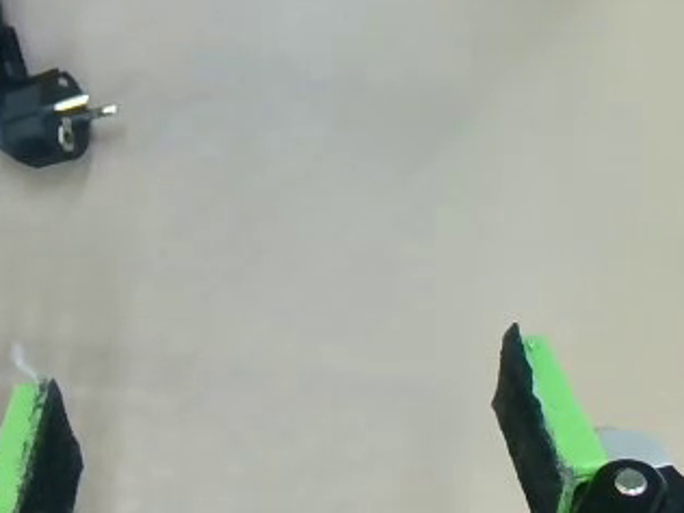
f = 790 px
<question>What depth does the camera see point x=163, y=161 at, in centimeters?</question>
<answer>It's roughly 31.7 centimeters from the lens.</answer>
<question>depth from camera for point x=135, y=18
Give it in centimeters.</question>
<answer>About 31.4 centimeters.</answer>
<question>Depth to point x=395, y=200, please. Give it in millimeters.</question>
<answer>Point x=395, y=200 sits about 323 millimeters away.</answer>
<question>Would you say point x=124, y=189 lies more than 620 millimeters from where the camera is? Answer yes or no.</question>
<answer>No</answer>
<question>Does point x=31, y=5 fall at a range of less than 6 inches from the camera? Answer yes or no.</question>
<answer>No</answer>
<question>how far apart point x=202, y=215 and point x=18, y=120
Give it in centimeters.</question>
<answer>Roughly 8.4 centimeters in a straight line.</answer>
